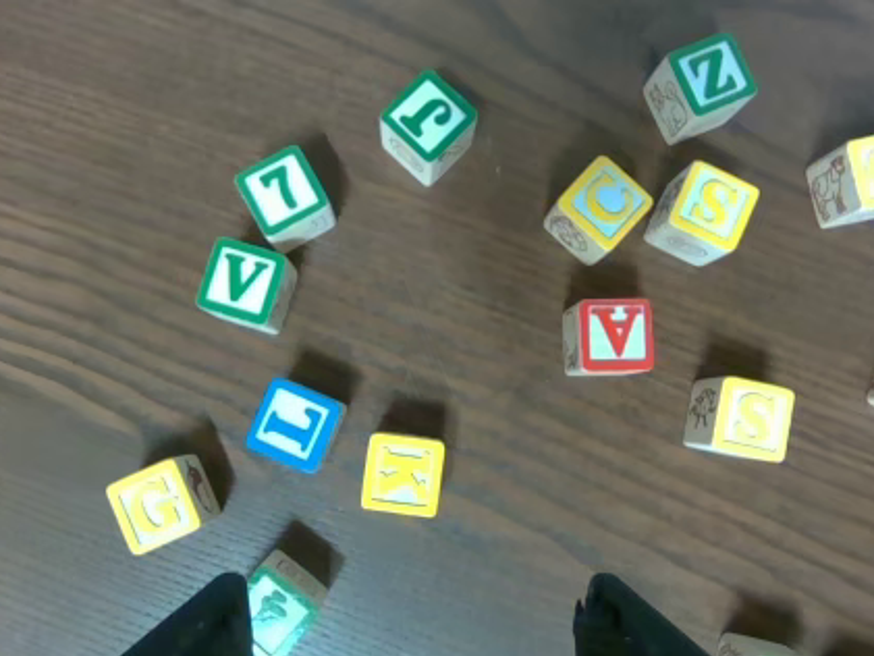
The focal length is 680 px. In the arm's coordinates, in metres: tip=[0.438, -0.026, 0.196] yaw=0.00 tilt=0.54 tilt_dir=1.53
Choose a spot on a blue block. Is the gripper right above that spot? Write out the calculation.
Blue block: at (295, 424)
Where the gripper would land: (394, 498)
Offset right in the picture ~ -0.040 m
Offset up in the picture ~ 0.028 m
Picture right, in the arm's axes = (cos(yaw), sin(yaw)) = (cos(0.00), sin(0.00)) = (1.000, 0.000)
Picture up, in the arm's axes = (-sin(yaw), cos(yaw)) = (0.000, 1.000)
Move = offset right * picture right + offset up * picture up = -0.040 * (1.000, 0.000) + 0.028 * (0.000, 1.000) = (-0.040, 0.028) m
New position = tip + move = (0.438, -0.026) + (-0.040, 0.028) = (0.398, 0.002) m
Length of the move = sqrt((-0.040)**2 + 0.028**2) = 0.049 m
Lined up (within 0.02 m)? 0.049 >= 0.02, so no
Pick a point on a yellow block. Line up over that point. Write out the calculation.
Yellow block: at (407, 457)
Where the gripper would land: (394, 498)
Offset right in the picture ~ 0.005 m
Offset up in the picture ~ 0.016 m
Picture right, in the arm's axes = (cos(yaw), sin(yaw)) = (cos(0.00), sin(0.00)) = (1.000, 0.000)
Picture up, in the arm's axes = (-sin(yaw), cos(yaw)) = (0.000, 1.000)
Move = offset right * picture right + offset up * picture up = 0.005 * (1.000, 0.000) + 0.016 * (0.000, 1.000) = (0.005, 0.016) m
New position = tip + move = (0.438, -0.026) + (0.005, 0.016) = (0.443, -0.010) m
Length of the move = sqrt(0.005**2 + 0.016**2) = 0.017 m
Already lined up (within 0.02 m)? 0.017 < 0.02, so yes
